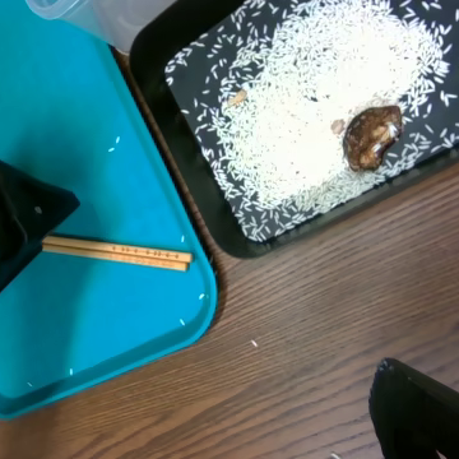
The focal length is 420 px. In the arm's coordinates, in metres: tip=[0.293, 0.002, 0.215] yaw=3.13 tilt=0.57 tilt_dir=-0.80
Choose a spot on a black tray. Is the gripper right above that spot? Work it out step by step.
Black tray: pixel (170, 24)
Where the gripper would land: (300, 267)
Offset right in the image: about -0.093 m
Offset up in the image: about 0.178 m
Image right, in the arm's axes = (cos(yaw), sin(yaw)) = (cos(3.13), sin(3.13)) = (-1.000, 0.012)
Image up, in the arm's axes = (-sin(yaw), cos(yaw)) = (-0.012, -1.000)
Move = offset right * image right + offset up * image up = -0.093 * (-1.000, 0.012) + 0.178 * (-0.012, -1.000) = (0.091, -0.179) m
Target = tip + move = (0.293, 0.002) + (0.091, -0.179) = (0.384, -0.177) m
Length of the move = sqrt(0.091^2 + (-0.179)^2) = 0.201 m
Lined up (within 0.02 m)? 0.201 >= 0.02, so no
